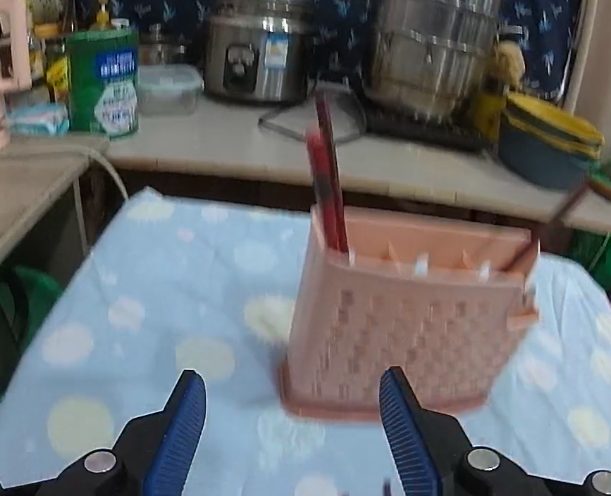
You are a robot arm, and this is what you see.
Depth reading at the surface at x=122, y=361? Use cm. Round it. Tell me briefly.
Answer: I'd say 32 centimetres.
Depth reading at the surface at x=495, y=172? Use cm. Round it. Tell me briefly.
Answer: I'd say 81 centimetres.
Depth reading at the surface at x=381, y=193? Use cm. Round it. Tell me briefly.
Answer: I'd say 68 centimetres.
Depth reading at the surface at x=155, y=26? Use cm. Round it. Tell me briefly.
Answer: I'd say 98 centimetres.
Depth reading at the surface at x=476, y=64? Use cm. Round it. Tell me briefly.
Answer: I'd say 77 centimetres.
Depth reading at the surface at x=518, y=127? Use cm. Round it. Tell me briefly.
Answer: I'd say 77 centimetres.
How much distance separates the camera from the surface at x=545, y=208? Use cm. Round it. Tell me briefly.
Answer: Approximately 71 centimetres.
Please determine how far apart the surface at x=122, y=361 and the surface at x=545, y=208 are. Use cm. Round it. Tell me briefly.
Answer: 73 centimetres or so.
